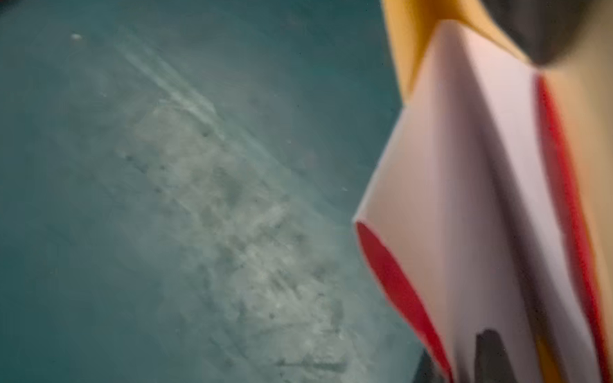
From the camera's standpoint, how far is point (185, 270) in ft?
0.722

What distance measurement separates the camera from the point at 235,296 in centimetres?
21.7

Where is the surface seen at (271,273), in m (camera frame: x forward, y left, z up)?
(0.212, 0.011, -0.030)

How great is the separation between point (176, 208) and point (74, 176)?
42mm

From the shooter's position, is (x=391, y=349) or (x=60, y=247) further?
(x=60, y=247)

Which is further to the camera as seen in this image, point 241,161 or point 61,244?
point 61,244

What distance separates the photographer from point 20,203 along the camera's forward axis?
0.758 feet

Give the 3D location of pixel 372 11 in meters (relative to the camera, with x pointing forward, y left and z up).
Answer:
(0.188, -0.027, 0.070)

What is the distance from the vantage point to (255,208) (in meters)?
0.210

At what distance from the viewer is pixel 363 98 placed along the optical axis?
194mm

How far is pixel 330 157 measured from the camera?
0.200m

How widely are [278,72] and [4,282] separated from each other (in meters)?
0.133

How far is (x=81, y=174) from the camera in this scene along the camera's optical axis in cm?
22.4

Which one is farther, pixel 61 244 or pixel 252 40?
pixel 61 244

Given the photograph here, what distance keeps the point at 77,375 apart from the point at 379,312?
0.400 feet

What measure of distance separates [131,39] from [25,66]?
0.042 metres

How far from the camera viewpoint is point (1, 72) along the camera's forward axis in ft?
0.739

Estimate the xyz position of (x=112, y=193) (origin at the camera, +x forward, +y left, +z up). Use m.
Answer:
(0.222, 0.074, 0.002)

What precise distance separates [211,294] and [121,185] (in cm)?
5.5

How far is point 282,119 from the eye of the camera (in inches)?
7.98

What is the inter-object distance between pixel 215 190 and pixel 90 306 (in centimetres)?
6.5
